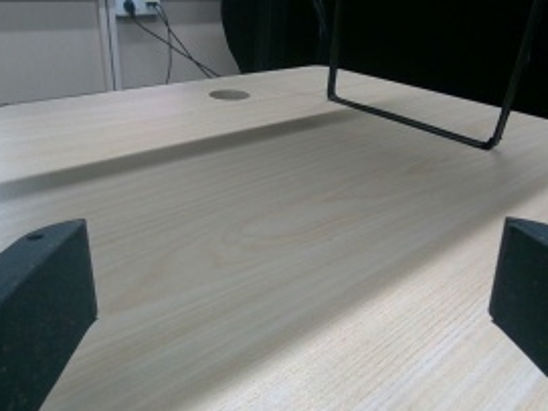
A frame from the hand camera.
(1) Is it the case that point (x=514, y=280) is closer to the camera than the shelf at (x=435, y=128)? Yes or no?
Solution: yes
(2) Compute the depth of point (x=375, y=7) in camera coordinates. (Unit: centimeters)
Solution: Around 114.9 centimeters.
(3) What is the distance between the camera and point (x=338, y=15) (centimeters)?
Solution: Estimated at 45.9 centimeters.
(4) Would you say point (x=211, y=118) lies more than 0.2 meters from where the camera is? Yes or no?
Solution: yes
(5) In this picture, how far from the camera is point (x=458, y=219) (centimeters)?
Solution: Point (x=458, y=219) sits about 26.7 centimeters away.
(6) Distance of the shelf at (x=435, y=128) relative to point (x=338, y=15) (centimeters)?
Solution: Estimated: 15.7 centimeters.
